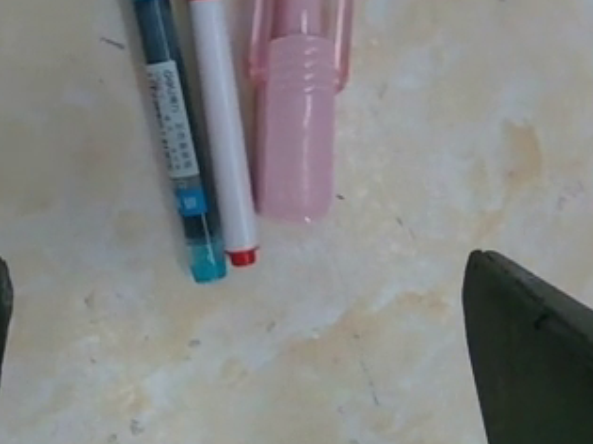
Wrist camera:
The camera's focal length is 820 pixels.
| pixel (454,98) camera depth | 23.9 cm |
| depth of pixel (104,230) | 21.3 cm |
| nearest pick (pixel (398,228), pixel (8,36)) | pixel (8,36) |
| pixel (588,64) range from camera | 25.1 cm |
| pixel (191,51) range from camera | 21.1 cm |
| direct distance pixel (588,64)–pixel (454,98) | 4.6 cm |
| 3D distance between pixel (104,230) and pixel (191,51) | 5.2 cm |
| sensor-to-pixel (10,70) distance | 19.7 cm |
